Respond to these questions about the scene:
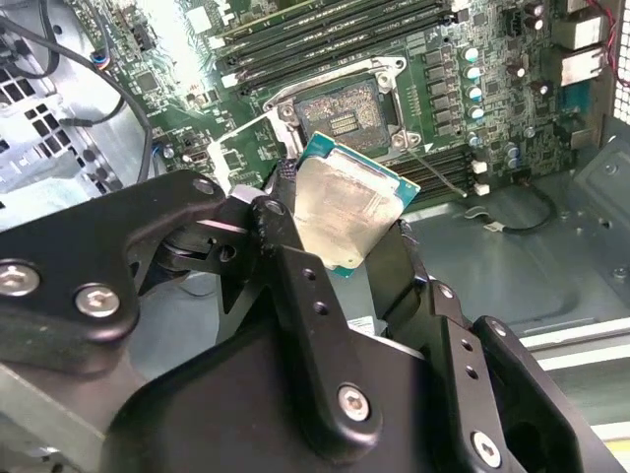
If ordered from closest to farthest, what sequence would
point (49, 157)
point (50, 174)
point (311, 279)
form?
point (311, 279)
point (50, 174)
point (49, 157)

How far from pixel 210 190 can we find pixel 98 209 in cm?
3.1

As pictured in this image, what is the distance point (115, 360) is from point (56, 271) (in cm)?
1.7

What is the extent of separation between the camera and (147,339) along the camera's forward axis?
0.313 metres

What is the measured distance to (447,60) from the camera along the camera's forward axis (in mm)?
257

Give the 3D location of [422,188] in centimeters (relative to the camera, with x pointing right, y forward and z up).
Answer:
(8.8, 31.3, 3.7)

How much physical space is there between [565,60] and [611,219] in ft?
0.321

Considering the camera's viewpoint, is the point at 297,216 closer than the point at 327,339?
No

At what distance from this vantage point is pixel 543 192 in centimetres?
29.1

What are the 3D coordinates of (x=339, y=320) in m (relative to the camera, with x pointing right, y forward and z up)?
(0.005, 0.078, -0.017)

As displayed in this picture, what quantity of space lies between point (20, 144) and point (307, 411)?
290 millimetres

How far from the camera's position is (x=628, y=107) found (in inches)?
8.88

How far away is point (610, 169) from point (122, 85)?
320 mm

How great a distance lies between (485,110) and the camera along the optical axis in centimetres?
27.7

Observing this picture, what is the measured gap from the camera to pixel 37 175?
232 millimetres

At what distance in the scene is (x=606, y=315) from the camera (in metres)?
0.199

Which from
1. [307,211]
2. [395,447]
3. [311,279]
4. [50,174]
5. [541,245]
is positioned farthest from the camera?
[541,245]

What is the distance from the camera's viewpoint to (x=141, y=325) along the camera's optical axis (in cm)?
33.1

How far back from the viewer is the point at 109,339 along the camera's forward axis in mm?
58

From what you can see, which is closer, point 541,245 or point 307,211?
point 307,211

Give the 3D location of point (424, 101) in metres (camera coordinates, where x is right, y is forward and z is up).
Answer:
(0.079, 0.274, 0.093)

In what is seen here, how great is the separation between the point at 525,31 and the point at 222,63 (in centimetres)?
19.4
